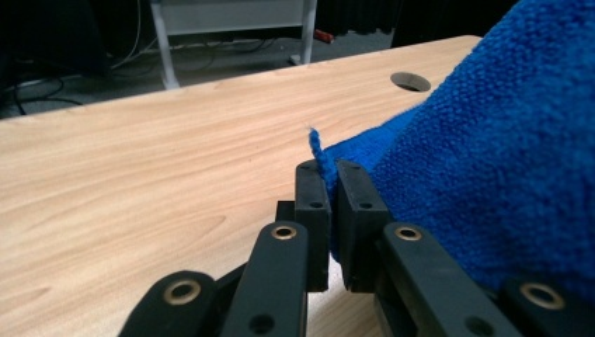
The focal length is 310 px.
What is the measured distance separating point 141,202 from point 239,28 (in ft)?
4.86

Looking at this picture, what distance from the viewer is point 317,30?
2.17 meters

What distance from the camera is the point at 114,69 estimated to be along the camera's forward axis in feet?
5.12

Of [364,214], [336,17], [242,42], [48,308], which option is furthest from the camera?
[336,17]

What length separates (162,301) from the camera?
2.05 inches

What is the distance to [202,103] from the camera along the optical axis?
0.978 ft

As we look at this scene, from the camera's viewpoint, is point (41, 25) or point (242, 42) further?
point (242, 42)

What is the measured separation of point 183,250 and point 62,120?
18.0 cm

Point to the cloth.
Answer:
(491, 162)

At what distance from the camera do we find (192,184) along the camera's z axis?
22.2 centimetres

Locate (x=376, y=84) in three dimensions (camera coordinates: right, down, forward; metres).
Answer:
(0.093, -0.099, 0.358)

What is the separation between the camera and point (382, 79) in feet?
1.22

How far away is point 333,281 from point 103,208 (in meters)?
0.16

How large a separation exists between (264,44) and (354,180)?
6.714 feet

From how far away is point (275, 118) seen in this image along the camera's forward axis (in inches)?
11.42

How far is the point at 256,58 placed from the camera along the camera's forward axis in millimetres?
1810

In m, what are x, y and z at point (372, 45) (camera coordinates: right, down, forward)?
(0.551, -0.908, 2.238)

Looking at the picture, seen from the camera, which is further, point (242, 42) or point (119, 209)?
point (242, 42)
